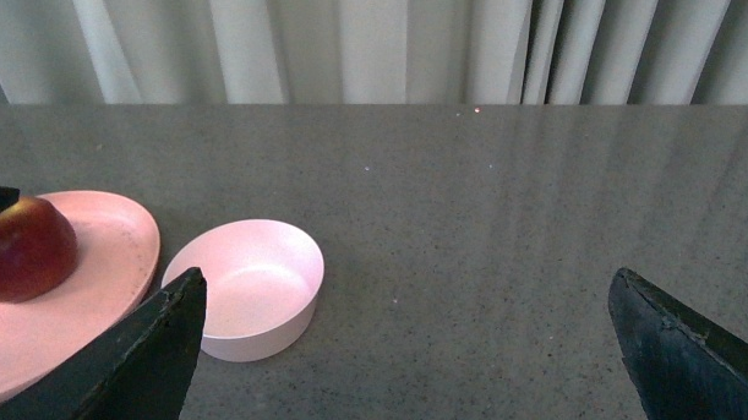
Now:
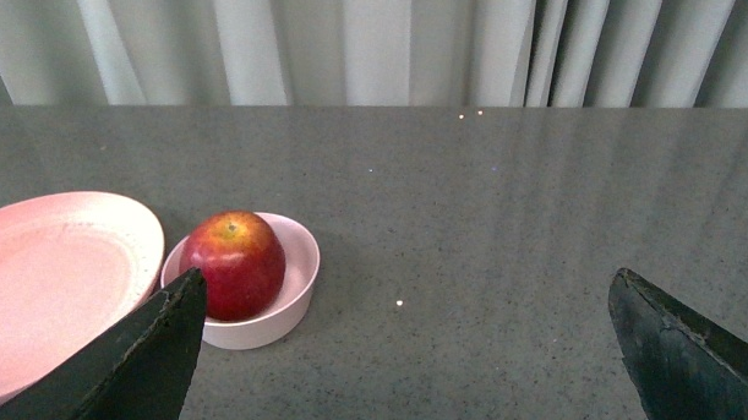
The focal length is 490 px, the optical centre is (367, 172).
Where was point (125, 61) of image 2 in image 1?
[121, 60]
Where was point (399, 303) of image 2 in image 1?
[395, 300]
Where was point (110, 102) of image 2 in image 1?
[107, 101]
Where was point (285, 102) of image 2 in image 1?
[282, 100]
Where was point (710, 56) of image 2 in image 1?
[707, 53]
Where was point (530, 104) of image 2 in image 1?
[527, 101]
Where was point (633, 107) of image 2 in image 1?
[630, 104]
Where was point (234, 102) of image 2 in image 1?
[230, 100]
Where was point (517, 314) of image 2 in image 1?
[513, 311]
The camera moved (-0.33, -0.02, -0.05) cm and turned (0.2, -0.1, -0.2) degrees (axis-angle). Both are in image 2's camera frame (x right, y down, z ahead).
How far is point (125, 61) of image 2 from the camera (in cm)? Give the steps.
Same point in image 1: (121, 60)
Lens distortion: small
Corrected for the turn = (121, 60) rotated by (-0.2, 0.1, 0.2) degrees = (123, 61)
Disparity in x = 123 - 125 = -2 px, too small to triangulate
Estimated depth ≈ 69.3 cm
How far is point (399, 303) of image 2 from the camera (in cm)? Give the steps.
Same point in image 1: (395, 300)
Lens distortion: small
Corrected for the turn = (395, 300) rotated by (-0.2, 0.1, 0.2) degrees = (395, 302)
Disparity in x = 395 - 399 = -4 px, too small to triangulate
Estimated depth ≈ 40.6 cm
